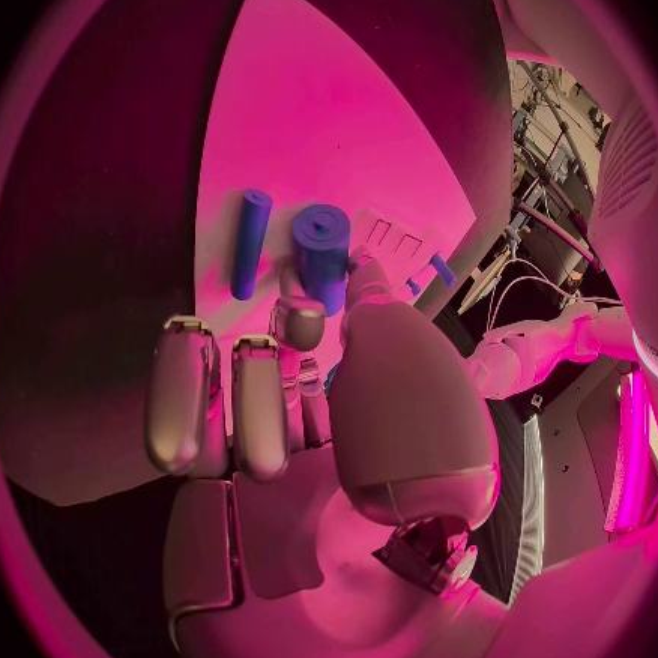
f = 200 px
- Between the blue rod located at (x=248, y=244) and the blue cylinder located at (x=323, y=253), how far is it?
- approx. 4.1 centimetres
- So how far away from us is the blue rod located at (x=248, y=244) in this picture?
- approx. 9.0 centimetres
- Range to the blue cylinder located at (x=323, y=253)?
- approx. 11.0 centimetres
- Need depth of point (x=295, y=129) from the camera.
- approx. 7.6 centimetres
- the camera and point (x=383, y=173) more than 7 centimetres apart?
- yes
- Distance of point (x=355, y=158) from the lens?
- approx. 10.3 centimetres
- How far does the camera sit from point (x=371, y=107)?
- approx. 8.3 centimetres
